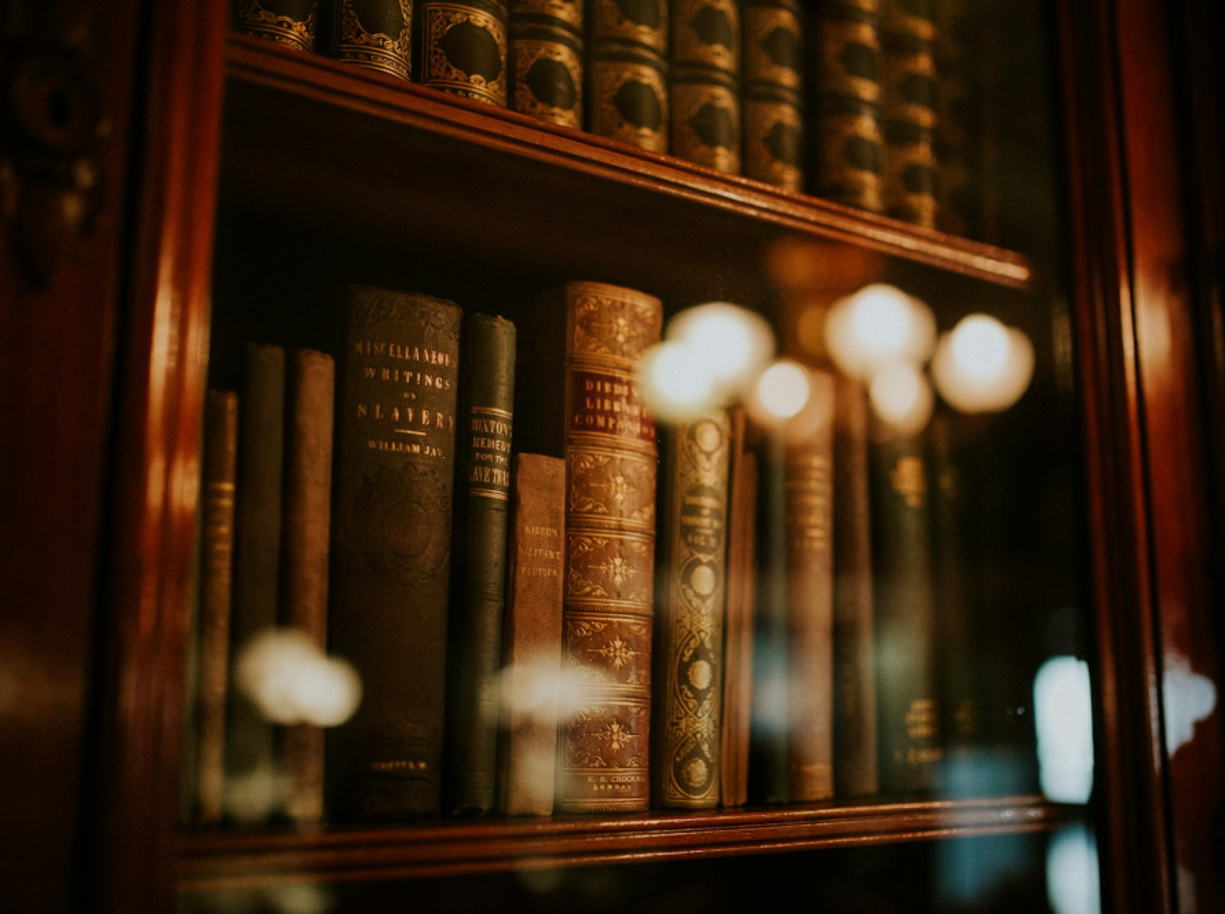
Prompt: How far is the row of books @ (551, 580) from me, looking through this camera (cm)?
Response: In this image, the depth of the row of books @ (551, 580) is roughly 67.9 centimetres.

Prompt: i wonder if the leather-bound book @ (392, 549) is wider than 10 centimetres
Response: No

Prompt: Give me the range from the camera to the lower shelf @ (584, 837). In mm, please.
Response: The distance from the camera to the lower shelf @ (584, 837) is 649 millimetres.

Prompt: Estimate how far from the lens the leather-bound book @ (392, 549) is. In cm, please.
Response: The leather-bound book @ (392, 549) lies at roughly 64.2 centimetres from the camera.

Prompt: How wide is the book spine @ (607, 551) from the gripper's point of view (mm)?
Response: The breadth of the book spine @ (607, 551) is about 37 millimetres.

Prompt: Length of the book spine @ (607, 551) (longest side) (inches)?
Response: The physical length of the book spine @ (607, 551) comes to roughly 8.8 inches.

